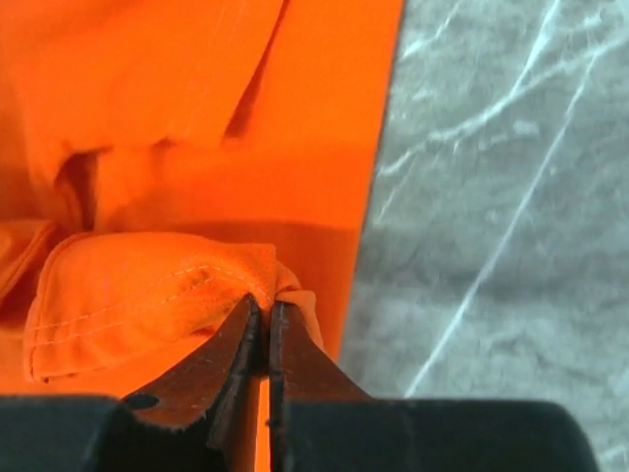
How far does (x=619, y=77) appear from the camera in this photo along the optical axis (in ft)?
0.61

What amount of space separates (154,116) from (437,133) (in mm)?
106

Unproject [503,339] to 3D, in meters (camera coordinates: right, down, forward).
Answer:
(0.075, 0.041, 0.210)

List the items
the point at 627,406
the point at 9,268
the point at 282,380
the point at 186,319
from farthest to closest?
the point at 627,406 → the point at 9,268 → the point at 186,319 → the point at 282,380

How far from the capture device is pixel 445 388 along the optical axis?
217mm

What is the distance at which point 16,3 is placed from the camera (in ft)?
0.61

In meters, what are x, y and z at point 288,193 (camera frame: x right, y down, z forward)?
(-0.011, -0.017, 0.203)

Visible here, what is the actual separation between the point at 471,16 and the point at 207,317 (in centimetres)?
13.9

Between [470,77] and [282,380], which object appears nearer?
[282,380]

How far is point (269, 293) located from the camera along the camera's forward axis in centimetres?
13.8

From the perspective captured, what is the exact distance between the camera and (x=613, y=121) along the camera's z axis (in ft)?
0.62

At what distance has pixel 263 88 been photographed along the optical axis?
0.642 feet

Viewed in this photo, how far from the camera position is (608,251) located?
0.20 m

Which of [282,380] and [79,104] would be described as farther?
[79,104]

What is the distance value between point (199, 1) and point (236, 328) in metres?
0.13

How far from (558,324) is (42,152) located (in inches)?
8.35

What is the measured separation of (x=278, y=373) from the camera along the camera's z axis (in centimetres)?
8.8

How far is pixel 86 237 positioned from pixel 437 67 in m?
0.14

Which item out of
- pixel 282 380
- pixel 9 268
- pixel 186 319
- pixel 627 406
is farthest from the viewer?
pixel 627 406

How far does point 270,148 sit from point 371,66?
48 millimetres

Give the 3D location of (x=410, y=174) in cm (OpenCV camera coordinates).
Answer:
(3.7, -2.3, 20.1)

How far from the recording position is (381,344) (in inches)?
8.53
